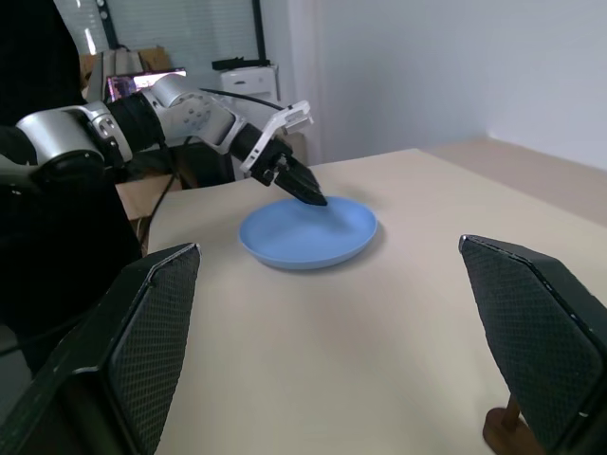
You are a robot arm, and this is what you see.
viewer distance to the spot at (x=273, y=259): 42.2 cm
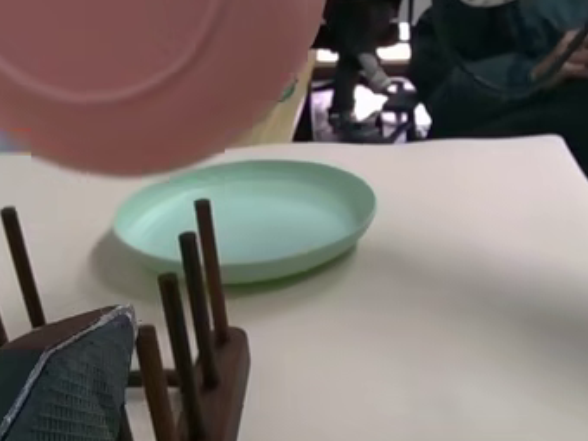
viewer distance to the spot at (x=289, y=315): 40.5 cm
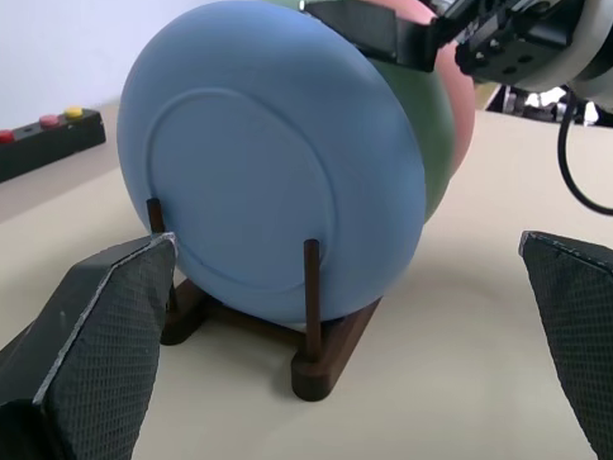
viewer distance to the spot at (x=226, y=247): 28.3 cm
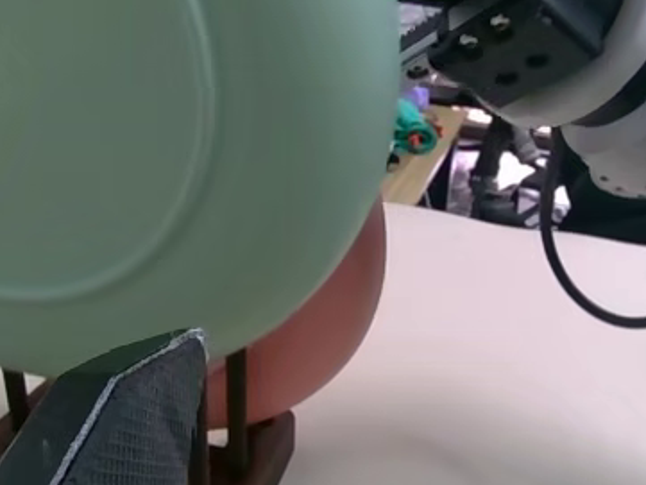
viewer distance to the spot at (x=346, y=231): 17.7 cm
